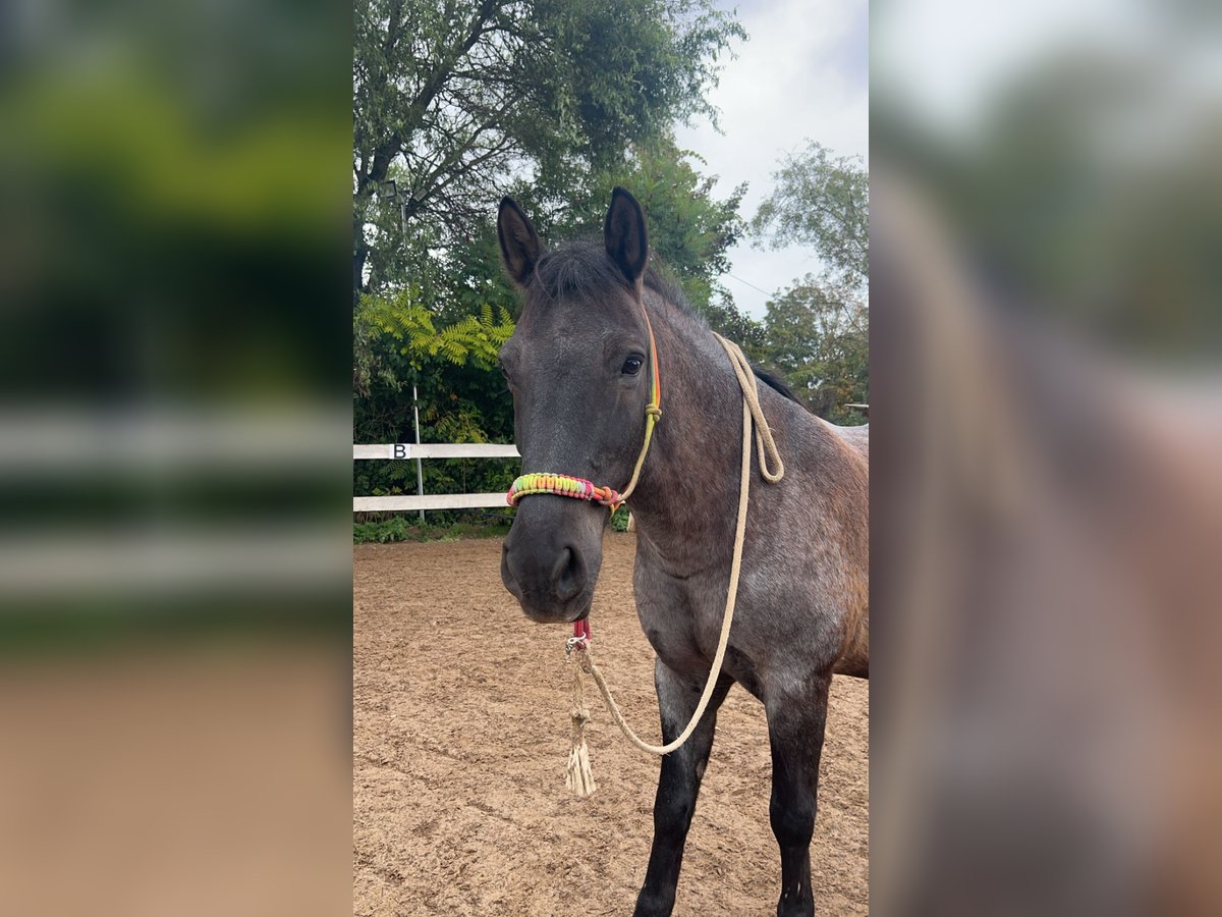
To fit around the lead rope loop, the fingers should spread 0.29 m.
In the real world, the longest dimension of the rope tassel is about 0.28 m.
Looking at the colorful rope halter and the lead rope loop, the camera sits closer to the colorful rope halter.
